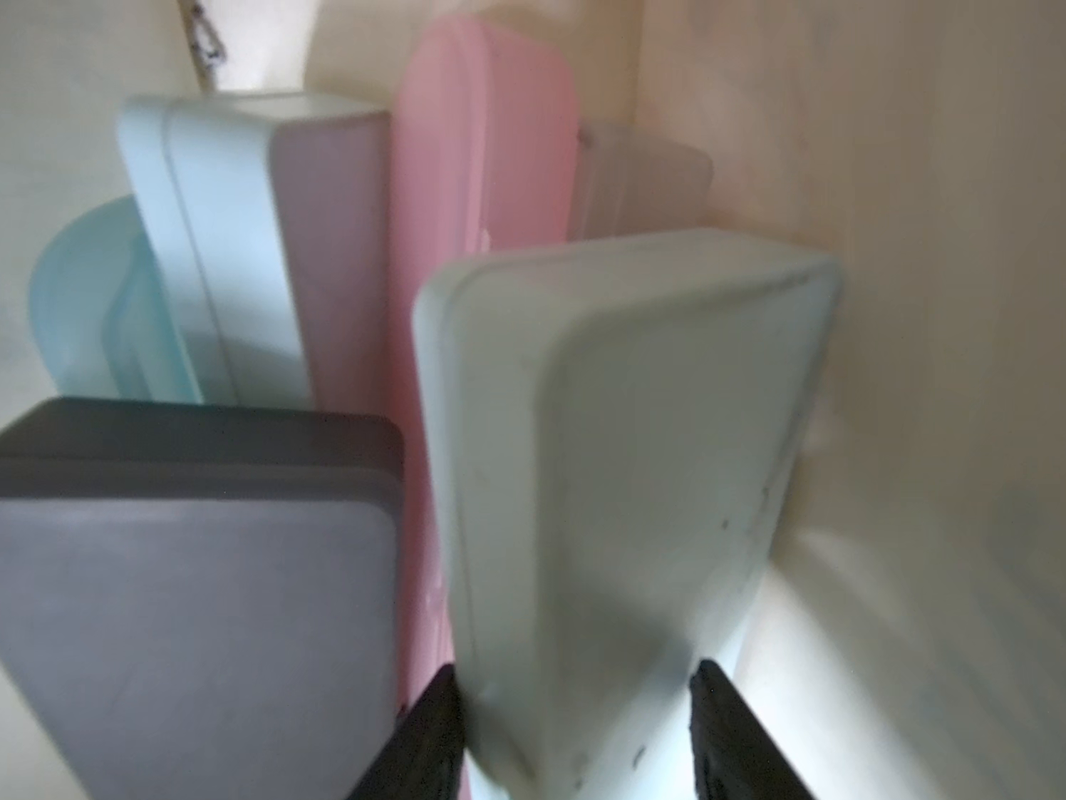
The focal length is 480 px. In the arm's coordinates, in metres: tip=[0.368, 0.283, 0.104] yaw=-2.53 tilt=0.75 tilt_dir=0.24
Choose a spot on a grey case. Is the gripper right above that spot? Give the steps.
Grey case: pixel (164, 592)
Spot straight below the gripper: (589, 694)
Offset right in the image ≈ -0.056 m
Offset up in the image ≈ 0.022 m
Image right, in the arm's axes = (cos(yaw), sin(yaw)) = (cos(-2.53), sin(-2.53)) = (-0.819, -0.574)
Image up, in the arm's axes = (-sin(yaw), cos(yaw)) = (0.574, -0.819)
Move = offset right × image right + offset up × image up = -0.056 × (-0.819, -0.574) + 0.022 × (0.574, -0.819) = (0.058, 0.014) m
Target = tip + move = (0.368, 0.283) + (0.058, 0.014) = (0.426, 0.297) m
Length of the move = √(0.058² + 0.014²) = 0.060 m
Lined up (within 0.02 m)? 0.060 ≥ 0.02, so no
